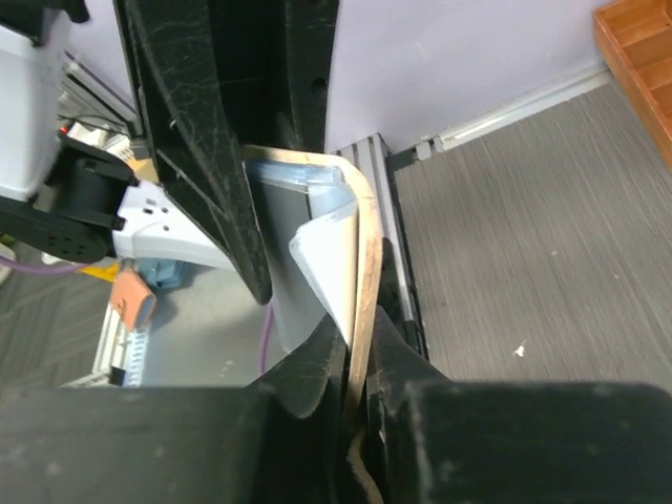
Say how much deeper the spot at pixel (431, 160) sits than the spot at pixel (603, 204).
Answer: I'd say 16.5 cm.
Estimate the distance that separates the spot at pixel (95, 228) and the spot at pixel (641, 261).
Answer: About 53.0 cm apart.
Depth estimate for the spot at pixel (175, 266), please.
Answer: Somewhere near 79.8 cm.
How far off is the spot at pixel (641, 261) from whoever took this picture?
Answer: Somewhere near 44.8 cm.
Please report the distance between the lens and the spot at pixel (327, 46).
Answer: About 17.0 cm.
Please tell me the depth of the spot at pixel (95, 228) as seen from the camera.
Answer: It's roughly 41.2 cm from the lens.
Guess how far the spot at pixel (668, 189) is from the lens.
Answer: I'd say 46.9 cm.
